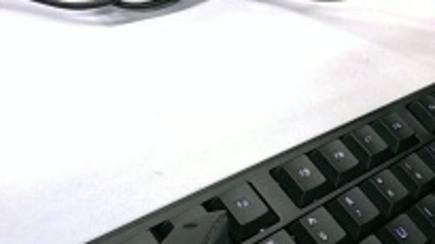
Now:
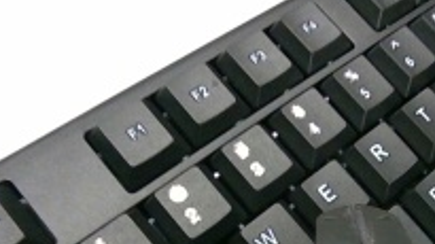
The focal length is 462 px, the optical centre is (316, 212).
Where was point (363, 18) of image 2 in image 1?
[289, 196]
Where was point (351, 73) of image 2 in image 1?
[272, 243]
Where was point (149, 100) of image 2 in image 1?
out of view
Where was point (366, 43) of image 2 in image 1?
[288, 218]
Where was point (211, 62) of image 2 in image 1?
[156, 228]
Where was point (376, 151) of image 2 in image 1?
out of view
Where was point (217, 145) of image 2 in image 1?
out of view
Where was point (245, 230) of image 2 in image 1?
out of view
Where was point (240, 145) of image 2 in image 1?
out of view
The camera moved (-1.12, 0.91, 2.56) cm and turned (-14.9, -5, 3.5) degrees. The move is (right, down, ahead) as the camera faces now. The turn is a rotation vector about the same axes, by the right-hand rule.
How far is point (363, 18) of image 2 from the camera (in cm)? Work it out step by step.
In image 1: (289, 196)
Lens distortion: small
Corrected for the turn = (289, 196) rotated by (14.9, 5, -3.5) degrees = (324, 72)
Disparity in y = 72 - 18 = 54 px
Pixels from centre = 72 - 212 = -140 px
Depth = (focal length * move down - pixels from centre * move ahead) / disparity = (462 * 0.91 - (-140) * 2.56) / 54 = (420.42 - (-358.4)) / 54 = 778.82 / 54 = 14.4 cm
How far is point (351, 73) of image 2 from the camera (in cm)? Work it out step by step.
In image 1: (272, 243)
Lens distortion: small
Corrected for the turn = (272, 243) rotated by (14.9, 5, -3.5) degrees = (311, 123)
Disparity in y = 123 - 73 = 50 px
Pixels from centre = 123 - 212 = -89 px
Depth = (focal length * move down - pixels from centre * move ahead) / disparity = (462 * 0.91 - (-89) * 2.56) / 50 = (420.42 - (-227.84)) / 50 = 648.26 / 50 = 13.0 cm
